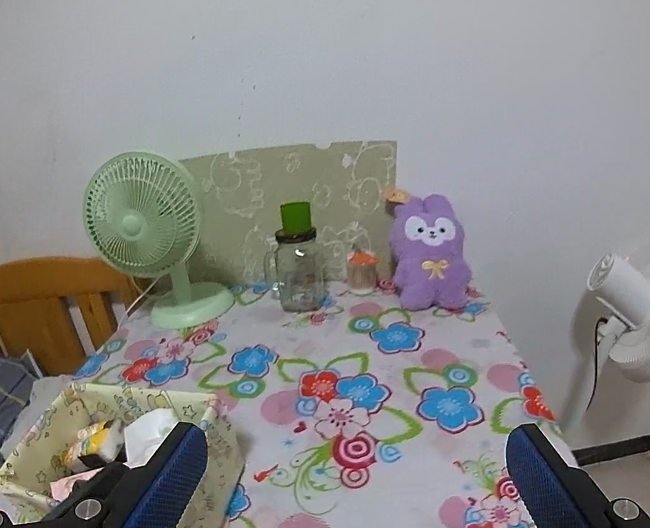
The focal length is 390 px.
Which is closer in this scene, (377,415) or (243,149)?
(377,415)

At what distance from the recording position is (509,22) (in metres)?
0.598

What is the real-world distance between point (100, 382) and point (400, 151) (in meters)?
0.667

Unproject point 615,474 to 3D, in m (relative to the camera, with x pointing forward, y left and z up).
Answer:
(0.915, -1.011, -0.699)

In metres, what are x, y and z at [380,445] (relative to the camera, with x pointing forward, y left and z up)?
(0.373, -0.058, -0.190)

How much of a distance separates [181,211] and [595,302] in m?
0.912

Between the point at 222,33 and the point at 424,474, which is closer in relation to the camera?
the point at 424,474

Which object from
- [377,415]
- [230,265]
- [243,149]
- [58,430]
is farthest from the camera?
[230,265]

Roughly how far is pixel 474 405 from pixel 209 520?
0.321 meters

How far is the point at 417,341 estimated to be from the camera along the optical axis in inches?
22.00

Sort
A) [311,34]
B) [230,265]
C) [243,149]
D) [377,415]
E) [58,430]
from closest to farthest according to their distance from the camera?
1. [58,430]
2. [377,415]
3. [311,34]
4. [243,149]
5. [230,265]

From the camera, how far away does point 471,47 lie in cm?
62.9

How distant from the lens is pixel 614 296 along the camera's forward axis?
592 mm

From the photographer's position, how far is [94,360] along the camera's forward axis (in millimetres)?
582

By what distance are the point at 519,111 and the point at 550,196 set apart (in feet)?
0.626

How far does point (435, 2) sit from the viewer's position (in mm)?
604

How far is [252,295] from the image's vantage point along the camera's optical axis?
0.774 metres

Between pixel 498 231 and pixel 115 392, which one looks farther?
pixel 498 231

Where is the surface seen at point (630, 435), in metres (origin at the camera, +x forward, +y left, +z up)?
(0.925, -1.054, -0.553)

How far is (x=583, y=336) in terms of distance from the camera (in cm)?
80.4

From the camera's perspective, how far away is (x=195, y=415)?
1.070ft

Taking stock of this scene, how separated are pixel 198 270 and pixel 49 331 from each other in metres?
0.534

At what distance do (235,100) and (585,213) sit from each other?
769mm
